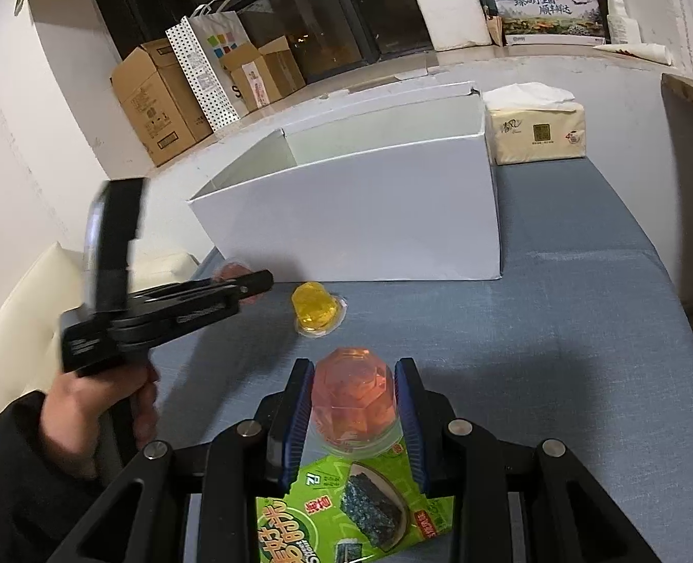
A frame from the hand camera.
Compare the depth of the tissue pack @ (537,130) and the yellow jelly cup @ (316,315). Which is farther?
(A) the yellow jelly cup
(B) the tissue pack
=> B
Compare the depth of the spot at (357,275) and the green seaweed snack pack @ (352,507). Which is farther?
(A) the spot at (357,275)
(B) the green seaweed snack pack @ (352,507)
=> A
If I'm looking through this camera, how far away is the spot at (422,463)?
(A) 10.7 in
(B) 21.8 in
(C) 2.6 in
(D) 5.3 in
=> C
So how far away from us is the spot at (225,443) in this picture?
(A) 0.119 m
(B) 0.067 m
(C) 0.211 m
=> B
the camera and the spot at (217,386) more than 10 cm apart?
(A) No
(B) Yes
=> B
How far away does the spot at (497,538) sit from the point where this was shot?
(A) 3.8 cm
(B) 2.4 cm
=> A
